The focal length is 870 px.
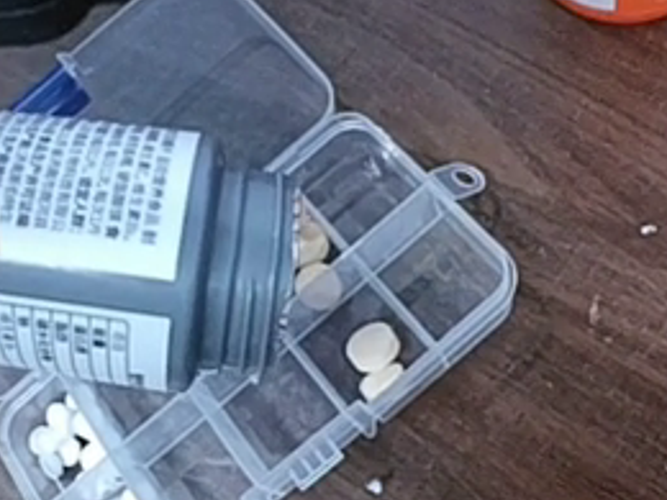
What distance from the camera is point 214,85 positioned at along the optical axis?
0.832ft

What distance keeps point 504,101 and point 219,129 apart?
8.1cm

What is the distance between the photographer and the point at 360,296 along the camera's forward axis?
0.210 metres

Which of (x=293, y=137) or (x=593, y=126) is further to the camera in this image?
(x=293, y=137)

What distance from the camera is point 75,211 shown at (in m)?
0.146

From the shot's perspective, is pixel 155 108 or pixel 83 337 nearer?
pixel 83 337

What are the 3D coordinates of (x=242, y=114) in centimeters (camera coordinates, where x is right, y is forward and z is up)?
(-2.6, 24.7, 3.9)

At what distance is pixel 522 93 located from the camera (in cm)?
22.7

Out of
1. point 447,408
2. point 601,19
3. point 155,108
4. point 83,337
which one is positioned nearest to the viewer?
point 83,337

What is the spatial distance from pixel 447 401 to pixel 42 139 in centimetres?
10.9

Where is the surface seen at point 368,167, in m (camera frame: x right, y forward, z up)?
(0.009, 0.223, 0.021)

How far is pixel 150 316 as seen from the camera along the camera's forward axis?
0.487ft

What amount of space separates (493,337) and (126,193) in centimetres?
9.8

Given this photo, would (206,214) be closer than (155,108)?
Yes

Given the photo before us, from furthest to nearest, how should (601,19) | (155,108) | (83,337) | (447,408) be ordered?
(155,108)
(601,19)
(447,408)
(83,337)

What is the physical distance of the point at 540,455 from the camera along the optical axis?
0.629ft

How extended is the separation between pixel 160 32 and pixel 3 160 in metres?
0.131

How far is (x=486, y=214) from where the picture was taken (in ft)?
0.715

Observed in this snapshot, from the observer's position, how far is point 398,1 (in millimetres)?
249

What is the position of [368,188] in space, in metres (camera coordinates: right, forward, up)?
(0.009, 0.221, 0.016)

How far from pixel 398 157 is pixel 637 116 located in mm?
65

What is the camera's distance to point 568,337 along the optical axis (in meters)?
0.200

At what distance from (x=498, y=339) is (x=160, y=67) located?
13.3cm
